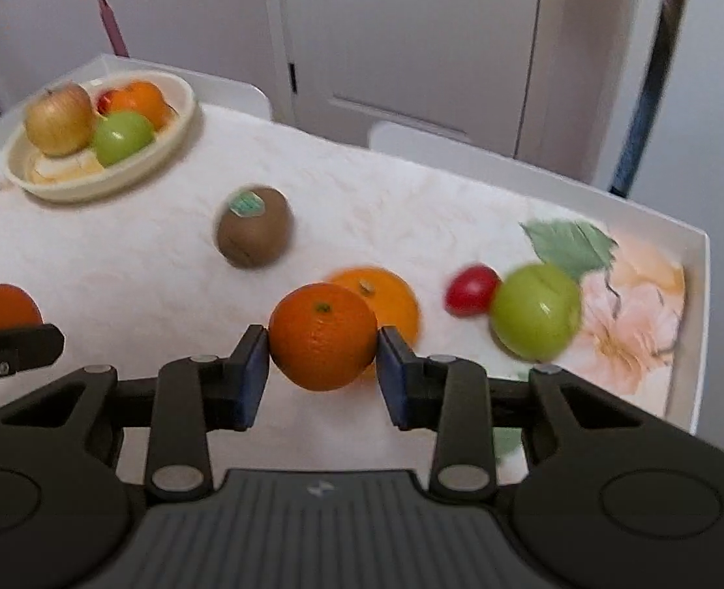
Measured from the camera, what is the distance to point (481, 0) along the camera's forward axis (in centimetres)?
100.2

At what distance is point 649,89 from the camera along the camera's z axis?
0.988 ft

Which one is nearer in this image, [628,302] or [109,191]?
[628,302]

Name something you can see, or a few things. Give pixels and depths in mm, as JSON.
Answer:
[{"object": "stickered kiwi", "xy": [254, 227], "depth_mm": 297}, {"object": "white cloth", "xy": [156, 271], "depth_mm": 315}, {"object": "cream bowl", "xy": [176, 134], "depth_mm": 373}, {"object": "onion-like yellow fruit", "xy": [60, 119], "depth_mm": 360}, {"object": "red cherry tomato", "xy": [471, 289], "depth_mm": 278}, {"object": "green apple", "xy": [536, 312], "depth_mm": 245}]

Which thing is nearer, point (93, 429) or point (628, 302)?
point (93, 429)

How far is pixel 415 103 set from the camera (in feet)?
4.38

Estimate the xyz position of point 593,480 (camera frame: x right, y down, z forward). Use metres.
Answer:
(0.032, 0.027, 0.059)

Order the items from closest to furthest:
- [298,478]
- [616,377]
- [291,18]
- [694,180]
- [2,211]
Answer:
1. [298,478]
2. [616,377]
3. [694,180]
4. [2,211]
5. [291,18]

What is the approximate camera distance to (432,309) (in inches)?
11.66

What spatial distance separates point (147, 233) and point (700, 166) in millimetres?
441

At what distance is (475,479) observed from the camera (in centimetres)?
6.3

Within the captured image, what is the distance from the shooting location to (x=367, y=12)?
117.8 cm

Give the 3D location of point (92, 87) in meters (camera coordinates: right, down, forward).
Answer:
(-0.295, -0.221, 0.440)

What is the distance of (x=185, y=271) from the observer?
12.45 inches

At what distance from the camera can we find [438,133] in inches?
54.06

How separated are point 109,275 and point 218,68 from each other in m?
1.16

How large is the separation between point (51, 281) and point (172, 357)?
12.9 centimetres

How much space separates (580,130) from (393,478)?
128.9 centimetres
